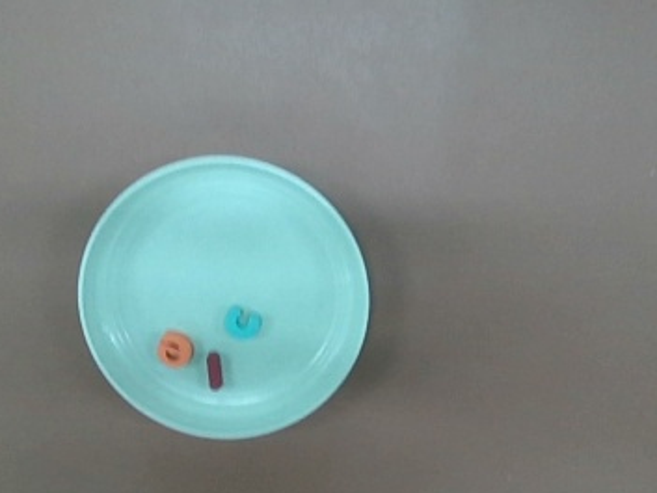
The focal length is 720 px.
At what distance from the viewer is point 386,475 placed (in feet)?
1.765

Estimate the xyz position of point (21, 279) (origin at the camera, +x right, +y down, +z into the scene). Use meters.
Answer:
(-0.218, 0.024, 0.500)

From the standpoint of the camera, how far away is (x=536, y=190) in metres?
0.507

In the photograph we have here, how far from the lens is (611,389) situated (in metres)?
0.535

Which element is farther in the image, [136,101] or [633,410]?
[633,410]

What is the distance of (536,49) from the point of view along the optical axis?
19.33 inches

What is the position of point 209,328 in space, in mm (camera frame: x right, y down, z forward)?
(-85, 58, 507)

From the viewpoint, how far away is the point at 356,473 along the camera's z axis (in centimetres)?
53.7

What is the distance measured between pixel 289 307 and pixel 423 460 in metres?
0.157

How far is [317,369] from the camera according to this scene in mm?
507

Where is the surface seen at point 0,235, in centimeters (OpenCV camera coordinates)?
(-22.9, -0.8, 49.4)

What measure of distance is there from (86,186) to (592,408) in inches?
15.71

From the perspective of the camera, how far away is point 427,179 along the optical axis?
0.503m

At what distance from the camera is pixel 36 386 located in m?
0.513

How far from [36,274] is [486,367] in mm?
330

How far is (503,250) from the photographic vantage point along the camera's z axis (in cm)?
51.4

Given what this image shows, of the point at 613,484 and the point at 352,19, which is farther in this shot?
the point at 613,484

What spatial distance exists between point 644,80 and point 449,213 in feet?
0.504

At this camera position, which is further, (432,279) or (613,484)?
(613,484)

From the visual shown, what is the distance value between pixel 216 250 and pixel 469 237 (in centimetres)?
17.6

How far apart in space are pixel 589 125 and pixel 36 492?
18.93 inches
